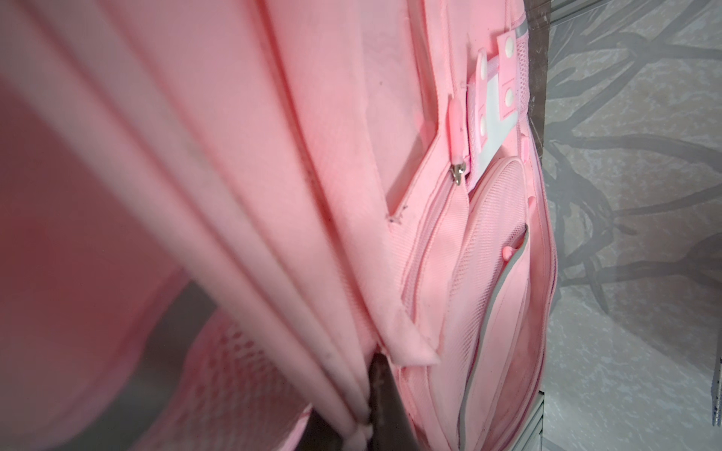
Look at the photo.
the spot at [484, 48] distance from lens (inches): 6
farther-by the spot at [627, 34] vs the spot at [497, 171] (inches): 10
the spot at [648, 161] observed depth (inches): 17
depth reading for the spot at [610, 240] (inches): 18
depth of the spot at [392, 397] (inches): 3
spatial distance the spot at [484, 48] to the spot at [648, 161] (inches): 20
